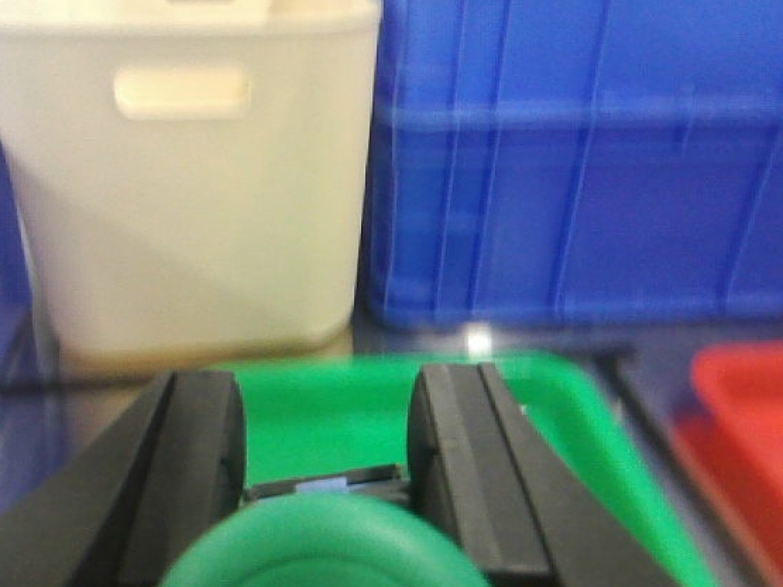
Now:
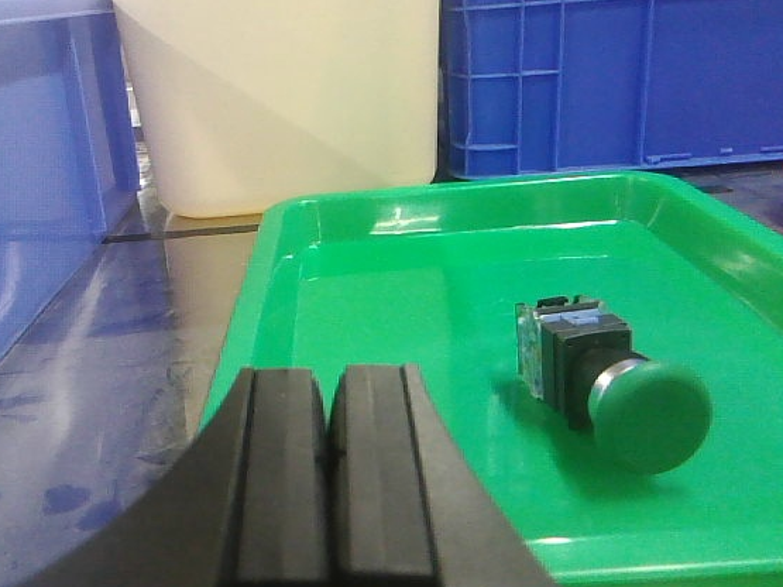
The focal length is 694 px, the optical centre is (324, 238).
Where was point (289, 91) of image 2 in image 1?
[201, 247]
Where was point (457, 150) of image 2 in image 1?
[378, 281]
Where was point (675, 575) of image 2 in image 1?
out of view
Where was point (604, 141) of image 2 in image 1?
[521, 291]
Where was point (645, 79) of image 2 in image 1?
[567, 240]
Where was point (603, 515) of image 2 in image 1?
out of view
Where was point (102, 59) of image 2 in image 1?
out of view
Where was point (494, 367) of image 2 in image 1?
out of view
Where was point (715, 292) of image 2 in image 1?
hidden
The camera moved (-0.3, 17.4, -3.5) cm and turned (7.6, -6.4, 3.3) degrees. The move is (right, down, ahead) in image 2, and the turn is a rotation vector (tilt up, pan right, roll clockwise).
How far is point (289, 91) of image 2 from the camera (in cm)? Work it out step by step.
In image 1: (201, 247)
Lens distortion: small
With the camera's turn undone = (201, 247) rotated by (-7.6, 6.4, -3.3) degrees = (282, 344)
Disparity in y = 344 - 91 = 253 px
Pixels from centre = 344 - 238 = 106 px
Depth = (focal length · move down - pixels from centre · move ahead) / disparity = (694 · 17.4 - 106 · (-3.5)) / 253 = (12075.6 - (-371)) / 253 = 12446.6 / 253 = 49.2 cm
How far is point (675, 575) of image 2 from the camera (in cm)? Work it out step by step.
In image 1: out of view, so can't triangulate
Depth by eye ≈ 16.5 cm
